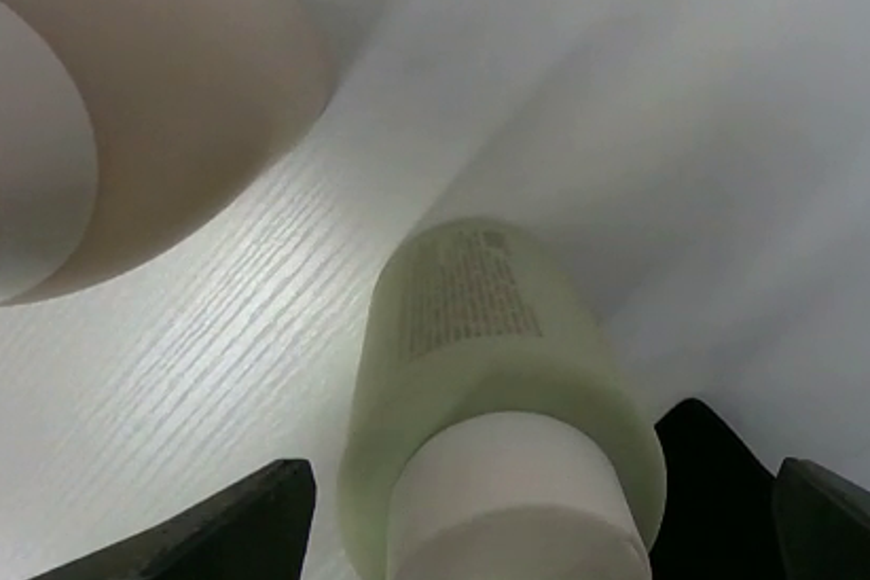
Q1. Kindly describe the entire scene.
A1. A pale green container with a white cap and a block of small printed text is seen from close range, with dark gripper fingers on either side of it. A beige object with a rounded white end is partly visible at the upper left. The surface on the left is whitish with a wood-grain texture, while a plain pale grey area fills the right side.

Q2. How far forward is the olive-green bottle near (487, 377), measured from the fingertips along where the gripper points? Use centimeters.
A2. 1.8 centimeters

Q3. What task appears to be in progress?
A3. The gripper appears to be positioned to grasp a capped bottle.

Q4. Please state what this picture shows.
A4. The picture shows a pale green bottle with a white cap between two dark gripper fingers, with a beige and white rounded object nearby on a pale wood-grained surface.

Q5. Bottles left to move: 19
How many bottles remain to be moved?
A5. 19 bottles

